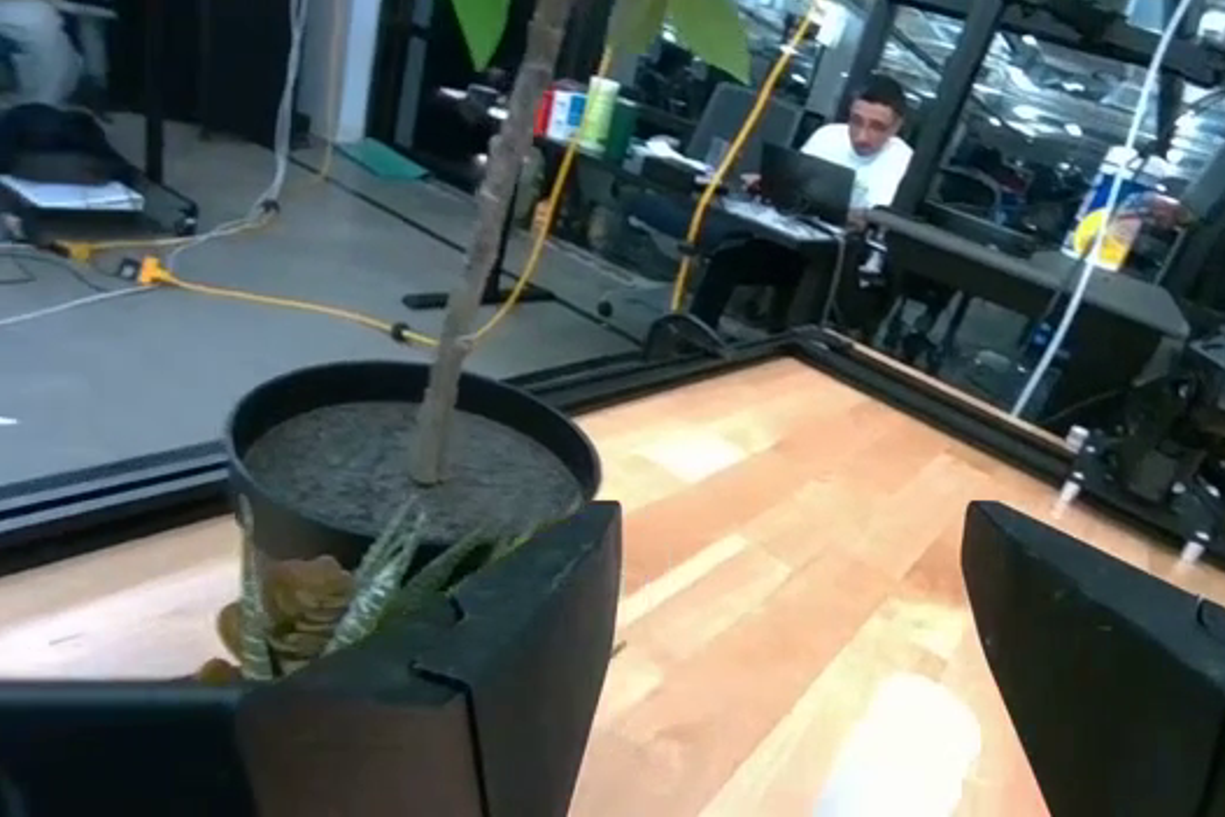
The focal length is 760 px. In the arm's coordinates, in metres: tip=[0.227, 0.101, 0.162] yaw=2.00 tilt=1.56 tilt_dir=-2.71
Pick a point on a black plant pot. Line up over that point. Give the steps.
Black plant pot: pixel (289, 529)
Going straight down, the gripper lands: below the picture
Gap right in the picture ≈ -0.101 m
Gap up in the picture ≈ 0.082 m
Picture right, in the arm's axes = (cos(yaw), sin(yaw)) = (cos(2.00), sin(2.00)) = (-0.416, 0.909)
Picture up, in the arm's axes = (-sin(yaw), cos(yaw)) = (-0.909, -0.416)
Move = gap right * picture right + gap up * picture up = -0.101 * (-0.416, 0.909) + 0.082 * (-0.909, -0.416) = (-0.033, -0.126) m
Goal = tip + move = (0.227, 0.101) + (-0.033, -0.126) = (0.194, -0.025) m
Length of the move = sqrt((-0.033)^2 + (-0.126)^2) = 0.130 m
Already lined up (within 0.02 m)? 0.130 >= 0.02, so no
